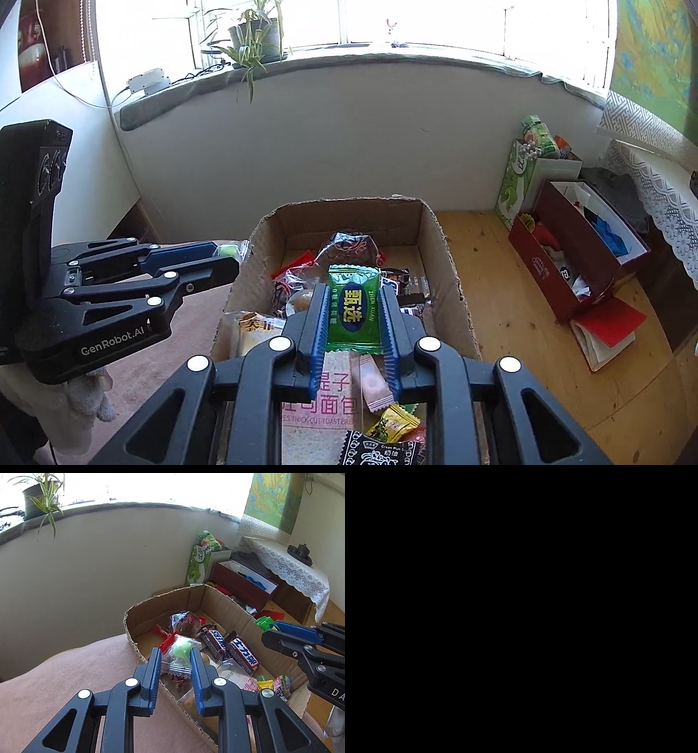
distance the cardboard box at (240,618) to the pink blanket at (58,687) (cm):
30.7
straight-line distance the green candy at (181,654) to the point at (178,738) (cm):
11.8
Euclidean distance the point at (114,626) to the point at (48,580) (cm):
40.2
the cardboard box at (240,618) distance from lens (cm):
24.9
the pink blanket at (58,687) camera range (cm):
16.3
